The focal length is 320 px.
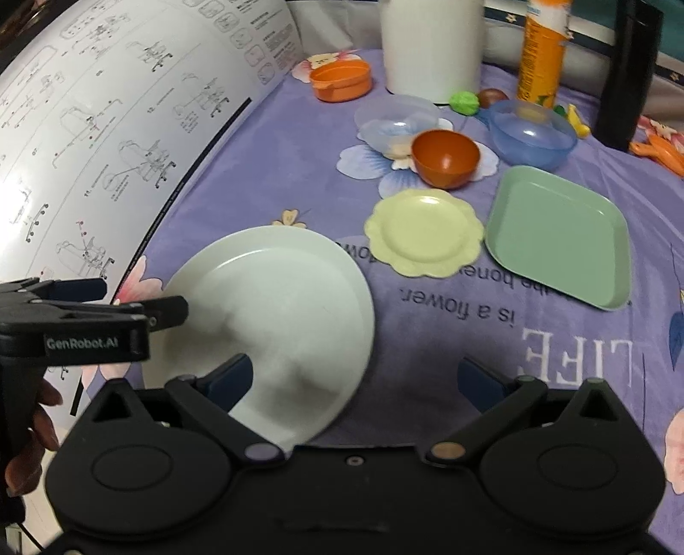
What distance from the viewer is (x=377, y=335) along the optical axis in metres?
0.22

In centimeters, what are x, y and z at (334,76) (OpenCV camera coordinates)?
(-3.0, -32.6, 42.8)

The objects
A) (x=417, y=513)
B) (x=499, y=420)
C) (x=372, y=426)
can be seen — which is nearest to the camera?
(x=417, y=513)

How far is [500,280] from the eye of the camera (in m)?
0.23

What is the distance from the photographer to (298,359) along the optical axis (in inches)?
8.10

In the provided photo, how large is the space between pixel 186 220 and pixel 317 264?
188mm

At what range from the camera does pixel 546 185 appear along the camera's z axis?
0.877 ft

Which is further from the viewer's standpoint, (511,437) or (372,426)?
(372,426)

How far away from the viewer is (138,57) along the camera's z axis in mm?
277

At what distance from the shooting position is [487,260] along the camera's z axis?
23.5 cm

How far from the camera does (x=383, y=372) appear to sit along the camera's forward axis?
7.94 inches

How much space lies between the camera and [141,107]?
0.30 m

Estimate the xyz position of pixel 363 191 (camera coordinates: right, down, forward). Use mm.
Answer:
(9, -87, 296)

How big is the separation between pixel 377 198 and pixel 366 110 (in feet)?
0.57

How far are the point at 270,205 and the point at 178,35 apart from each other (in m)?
0.33

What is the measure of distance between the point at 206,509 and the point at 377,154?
34.1cm

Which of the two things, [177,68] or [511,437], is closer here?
[511,437]

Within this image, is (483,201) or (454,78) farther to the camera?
(454,78)

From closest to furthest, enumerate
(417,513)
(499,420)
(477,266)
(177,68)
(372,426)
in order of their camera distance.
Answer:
(417,513)
(499,420)
(372,426)
(477,266)
(177,68)

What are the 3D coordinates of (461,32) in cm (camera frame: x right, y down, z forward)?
(13.3, -30.8, 28.4)

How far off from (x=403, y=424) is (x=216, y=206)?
285 millimetres

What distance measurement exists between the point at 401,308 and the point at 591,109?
464mm

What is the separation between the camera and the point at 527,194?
26.8 centimetres
